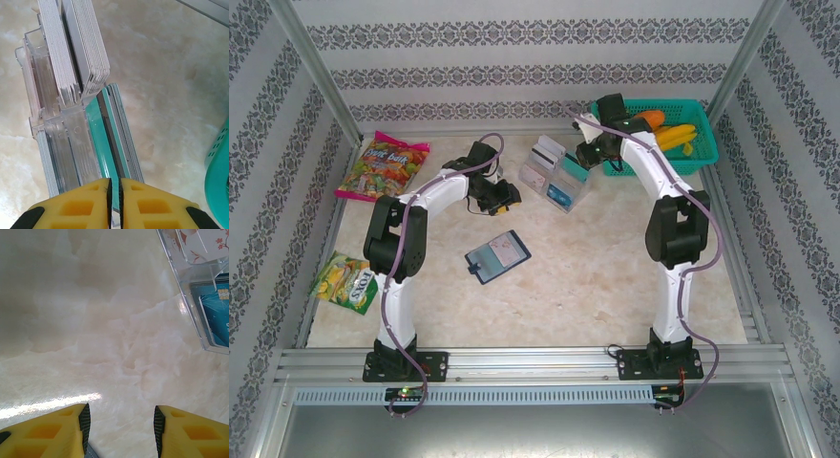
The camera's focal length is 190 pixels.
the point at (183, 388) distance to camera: 8.7 in
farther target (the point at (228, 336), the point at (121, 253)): the point at (228, 336)
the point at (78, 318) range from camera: 5.0 in
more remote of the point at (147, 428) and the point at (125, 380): the point at (147, 428)
